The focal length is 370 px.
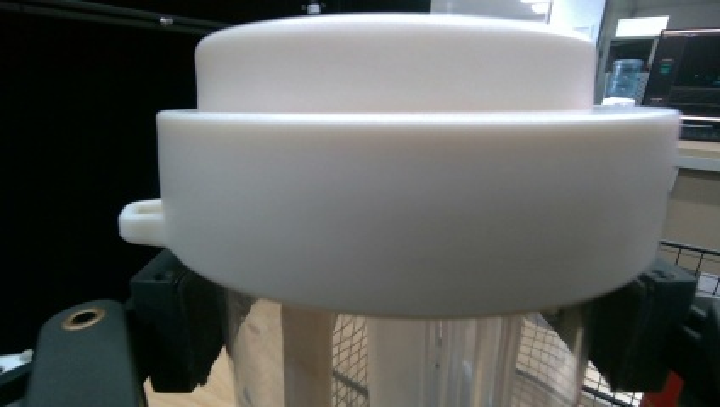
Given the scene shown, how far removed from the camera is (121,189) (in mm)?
907

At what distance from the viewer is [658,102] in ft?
4.937

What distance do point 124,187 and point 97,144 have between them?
11.5 centimetres

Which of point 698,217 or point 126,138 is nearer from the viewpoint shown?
point 126,138

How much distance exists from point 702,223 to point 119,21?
5.877 ft

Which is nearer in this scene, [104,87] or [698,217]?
[104,87]

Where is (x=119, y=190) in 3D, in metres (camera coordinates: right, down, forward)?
(-0.591, -0.031, 0.906)

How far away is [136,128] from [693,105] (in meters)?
1.956

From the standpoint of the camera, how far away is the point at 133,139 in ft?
3.006

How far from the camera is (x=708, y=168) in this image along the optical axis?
1.153m

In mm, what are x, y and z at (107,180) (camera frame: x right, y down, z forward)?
(-607, -54, 885)

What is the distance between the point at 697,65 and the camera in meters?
1.418

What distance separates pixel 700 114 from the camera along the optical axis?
1.438 metres

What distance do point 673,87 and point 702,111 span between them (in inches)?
5.38

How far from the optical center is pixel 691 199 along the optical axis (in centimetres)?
120.9

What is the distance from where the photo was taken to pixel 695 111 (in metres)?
1.445

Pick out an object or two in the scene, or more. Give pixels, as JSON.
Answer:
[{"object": "clear wall", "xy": [408, 356]}, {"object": "lid", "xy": [408, 194]}]
